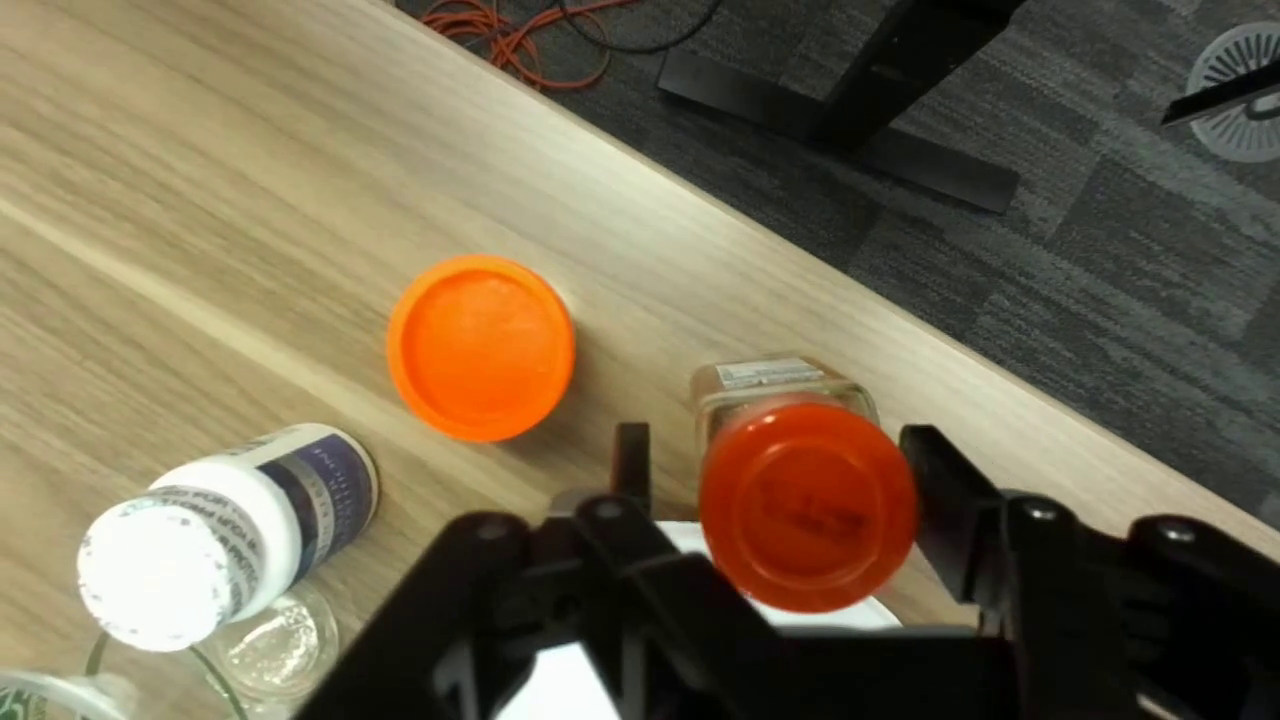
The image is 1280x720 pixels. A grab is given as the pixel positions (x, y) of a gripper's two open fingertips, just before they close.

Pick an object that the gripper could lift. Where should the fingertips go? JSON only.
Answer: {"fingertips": [[172, 429], [293, 632]]}

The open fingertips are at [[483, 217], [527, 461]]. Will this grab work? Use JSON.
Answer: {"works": true}

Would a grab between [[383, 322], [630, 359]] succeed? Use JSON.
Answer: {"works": true}

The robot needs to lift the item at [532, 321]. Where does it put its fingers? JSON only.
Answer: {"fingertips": [[468, 227], [543, 450]]}

